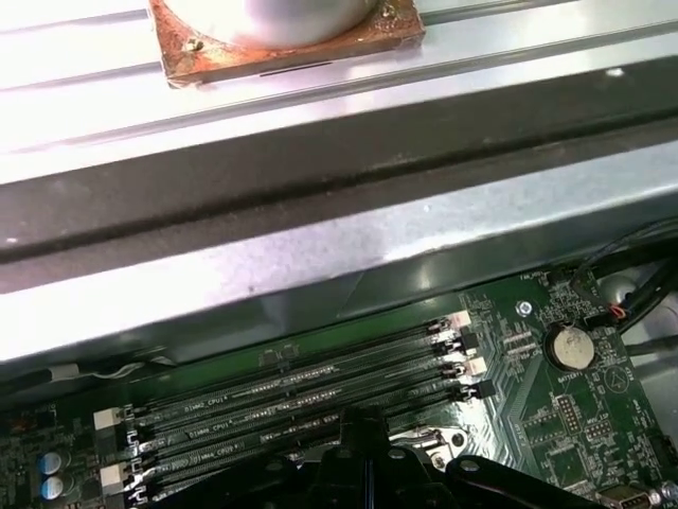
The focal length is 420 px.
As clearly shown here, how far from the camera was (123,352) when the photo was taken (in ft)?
0.481

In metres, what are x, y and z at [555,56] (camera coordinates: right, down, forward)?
(0.141, -0.132, 0.269)

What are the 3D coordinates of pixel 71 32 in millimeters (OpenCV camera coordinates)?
(-159, -136, 248)

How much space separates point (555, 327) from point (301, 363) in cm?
12.4

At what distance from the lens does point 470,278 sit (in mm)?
194

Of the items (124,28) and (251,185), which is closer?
(251,185)

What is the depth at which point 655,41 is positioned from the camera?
27.9cm

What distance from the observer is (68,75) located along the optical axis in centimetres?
23.9

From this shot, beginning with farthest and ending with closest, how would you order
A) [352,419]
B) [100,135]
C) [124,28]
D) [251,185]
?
[124,28] > [100,135] > [352,419] > [251,185]

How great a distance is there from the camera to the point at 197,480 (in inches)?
6.78

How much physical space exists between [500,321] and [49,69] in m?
0.285

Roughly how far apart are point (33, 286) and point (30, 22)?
0.292 m

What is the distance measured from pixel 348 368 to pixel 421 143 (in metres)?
0.153

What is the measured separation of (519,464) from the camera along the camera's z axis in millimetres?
188

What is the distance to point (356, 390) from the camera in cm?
18.8

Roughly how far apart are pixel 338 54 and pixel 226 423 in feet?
0.707

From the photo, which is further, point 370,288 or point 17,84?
point 17,84

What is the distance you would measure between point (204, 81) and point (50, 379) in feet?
0.591

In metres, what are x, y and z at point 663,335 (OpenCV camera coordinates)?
(0.179, 0.041, 0.227)

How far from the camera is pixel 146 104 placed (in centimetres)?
23.5

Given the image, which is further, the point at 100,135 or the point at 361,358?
the point at 100,135

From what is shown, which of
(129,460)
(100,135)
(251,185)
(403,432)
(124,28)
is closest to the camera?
(251,185)

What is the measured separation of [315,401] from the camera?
0.607 feet
